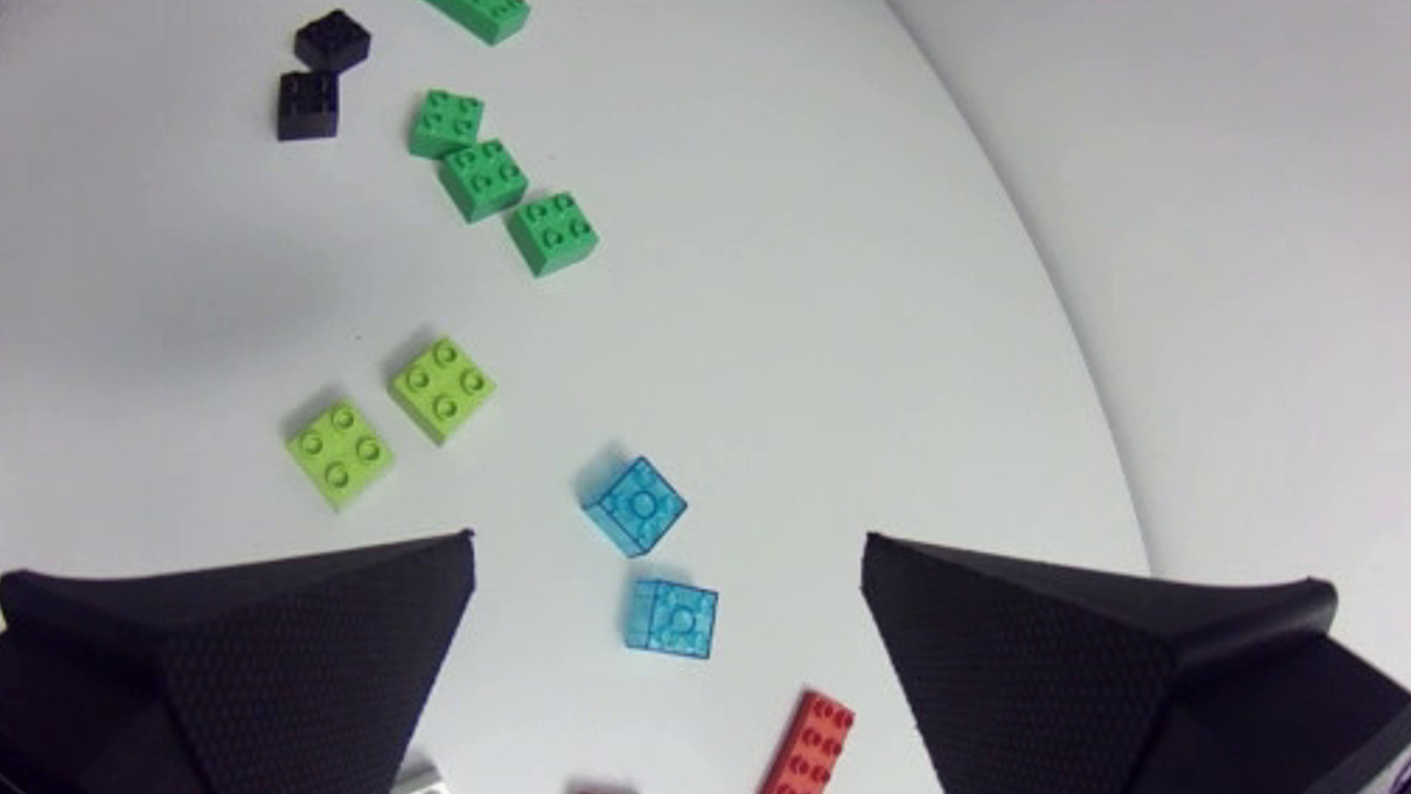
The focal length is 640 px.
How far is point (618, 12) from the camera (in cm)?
40.2
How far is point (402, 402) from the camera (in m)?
0.242
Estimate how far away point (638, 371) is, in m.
0.313
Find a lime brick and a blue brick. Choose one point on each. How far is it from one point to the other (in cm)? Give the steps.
Lime brick: at (441, 388), depth ~ 24.3 cm
Blue brick: at (635, 512), depth ~ 26.6 cm
Gap in the image plane ~ 9.2 cm
Depth gap = 26.6 - 24.3 = 2.3 cm
Distance = sqrt(gap in the image plane**2 + depth gap**2) = sqrt(9.2**2 + 2.3**2) = 9.5 cm
